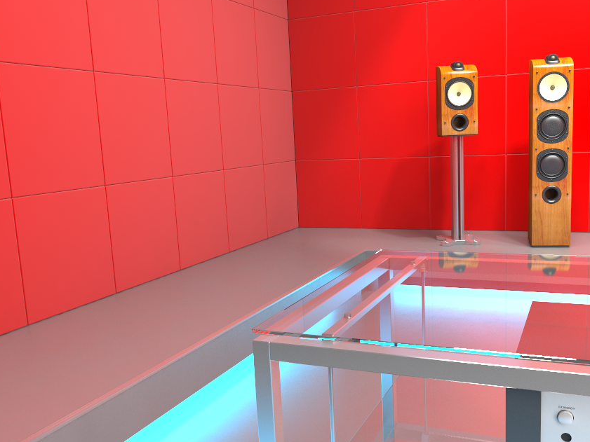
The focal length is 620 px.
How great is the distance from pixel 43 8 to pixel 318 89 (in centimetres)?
227

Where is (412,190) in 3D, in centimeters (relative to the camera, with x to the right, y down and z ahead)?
(81, -21, 426)

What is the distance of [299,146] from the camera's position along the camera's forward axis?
4580 millimetres

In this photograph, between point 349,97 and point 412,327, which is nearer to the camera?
point 412,327

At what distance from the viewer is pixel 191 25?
3.42 meters

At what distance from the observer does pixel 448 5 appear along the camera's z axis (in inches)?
157

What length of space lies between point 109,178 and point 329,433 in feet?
5.17

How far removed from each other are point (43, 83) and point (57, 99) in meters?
0.09

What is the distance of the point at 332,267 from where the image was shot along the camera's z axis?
3200 mm

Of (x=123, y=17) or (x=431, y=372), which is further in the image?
(x=123, y=17)

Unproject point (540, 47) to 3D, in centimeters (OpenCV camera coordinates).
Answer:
(151, -106, 379)

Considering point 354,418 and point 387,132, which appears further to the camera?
point 387,132

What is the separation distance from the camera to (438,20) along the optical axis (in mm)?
4030

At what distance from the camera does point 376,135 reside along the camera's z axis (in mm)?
4321

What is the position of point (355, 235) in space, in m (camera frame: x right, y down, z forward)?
(0.41, 0.10, 4.17)

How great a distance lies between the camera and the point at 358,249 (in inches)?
144

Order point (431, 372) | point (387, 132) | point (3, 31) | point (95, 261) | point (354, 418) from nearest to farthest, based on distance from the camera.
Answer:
1. point (431, 372)
2. point (354, 418)
3. point (3, 31)
4. point (95, 261)
5. point (387, 132)

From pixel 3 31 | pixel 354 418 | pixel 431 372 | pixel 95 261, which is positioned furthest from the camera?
pixel 95 261

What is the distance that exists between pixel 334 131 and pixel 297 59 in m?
0.58

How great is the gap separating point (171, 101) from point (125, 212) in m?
0.68

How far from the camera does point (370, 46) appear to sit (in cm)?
425

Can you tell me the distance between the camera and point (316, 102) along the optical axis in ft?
14.7

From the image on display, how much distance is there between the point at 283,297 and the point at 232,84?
5.43 ft
